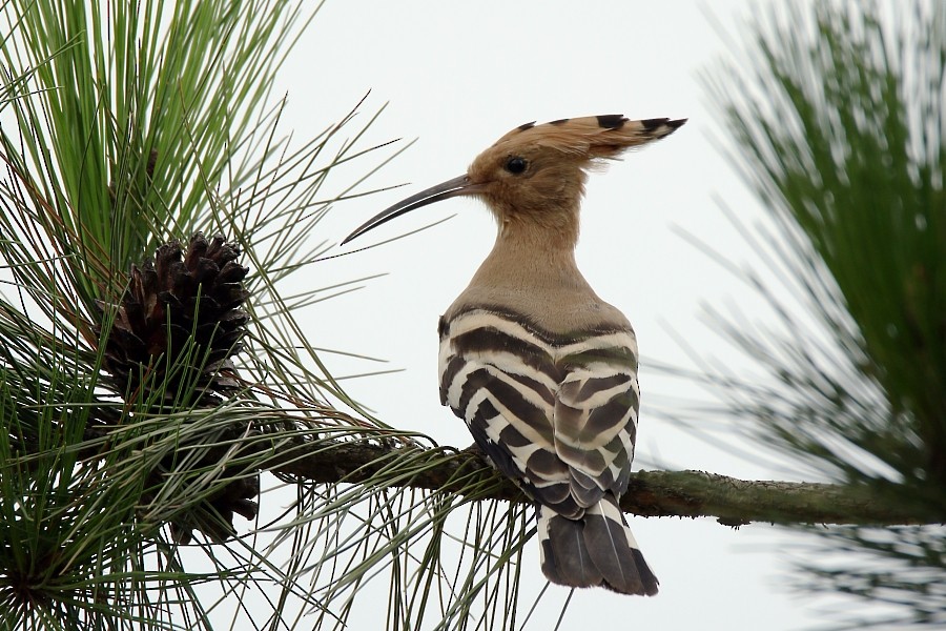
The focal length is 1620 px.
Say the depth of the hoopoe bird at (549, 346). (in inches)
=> 27.7 inches
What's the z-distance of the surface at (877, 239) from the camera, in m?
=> 0.404 meters
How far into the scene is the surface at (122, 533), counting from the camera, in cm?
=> 51.6 centimeters
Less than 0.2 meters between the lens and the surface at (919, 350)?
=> No
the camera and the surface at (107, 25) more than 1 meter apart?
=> No
